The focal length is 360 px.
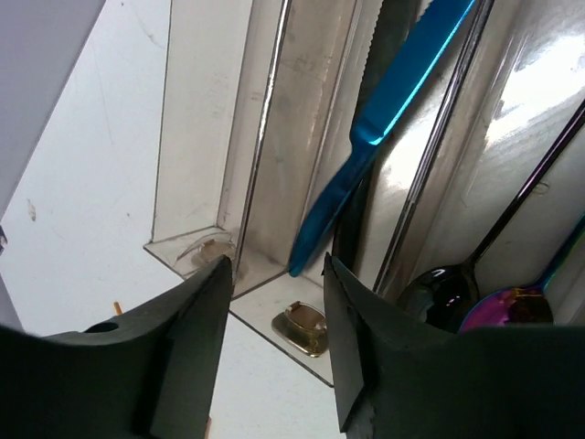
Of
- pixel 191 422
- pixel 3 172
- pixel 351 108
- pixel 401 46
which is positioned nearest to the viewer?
pixel 191 422

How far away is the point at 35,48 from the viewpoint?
1.134 feet

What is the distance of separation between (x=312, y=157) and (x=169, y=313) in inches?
6.41

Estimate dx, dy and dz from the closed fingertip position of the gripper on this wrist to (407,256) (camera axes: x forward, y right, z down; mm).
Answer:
(57, 72, 2)

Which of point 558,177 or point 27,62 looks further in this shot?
point 27,62

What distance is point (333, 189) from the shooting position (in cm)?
21.5

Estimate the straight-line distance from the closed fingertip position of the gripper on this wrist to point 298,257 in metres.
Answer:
0.09

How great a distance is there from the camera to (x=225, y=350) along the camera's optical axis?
32.6 centimetres

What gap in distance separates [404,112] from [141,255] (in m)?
0.30

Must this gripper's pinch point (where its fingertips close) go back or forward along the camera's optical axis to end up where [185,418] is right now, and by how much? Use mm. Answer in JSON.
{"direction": "back", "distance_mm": 61}

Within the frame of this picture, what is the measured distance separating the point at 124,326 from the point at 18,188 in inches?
24.03

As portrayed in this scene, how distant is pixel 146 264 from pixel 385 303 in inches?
12.96

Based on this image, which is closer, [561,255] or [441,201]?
[561,255]

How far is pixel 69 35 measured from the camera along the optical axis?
1.147 ft

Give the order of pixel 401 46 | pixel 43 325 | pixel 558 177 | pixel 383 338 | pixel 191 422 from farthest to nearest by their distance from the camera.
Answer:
pixel 43 325 → pixel 401 46 → pixel 558 177 → pixel 191 422 → pixel 383 338

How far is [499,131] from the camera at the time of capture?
0.17m

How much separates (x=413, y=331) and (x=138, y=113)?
328 millimetres

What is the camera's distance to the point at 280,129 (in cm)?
24.0

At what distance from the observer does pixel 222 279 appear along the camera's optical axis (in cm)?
13.1

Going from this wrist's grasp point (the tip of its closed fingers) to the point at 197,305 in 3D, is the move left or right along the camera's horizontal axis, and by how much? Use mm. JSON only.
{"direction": "left", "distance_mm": 20}

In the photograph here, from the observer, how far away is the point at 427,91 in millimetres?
183

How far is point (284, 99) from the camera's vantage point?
233mm

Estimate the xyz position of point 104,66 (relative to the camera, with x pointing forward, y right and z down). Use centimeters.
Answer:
(34.3, -18.2, -15.4)

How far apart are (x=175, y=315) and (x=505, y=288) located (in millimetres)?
164

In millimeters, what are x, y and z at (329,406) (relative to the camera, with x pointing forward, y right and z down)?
(266, 27, 136)

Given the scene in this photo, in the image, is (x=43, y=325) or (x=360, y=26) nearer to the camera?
(x=360, y=26)

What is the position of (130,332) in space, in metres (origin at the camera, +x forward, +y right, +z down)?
(0.071, -0.033, 0.022)
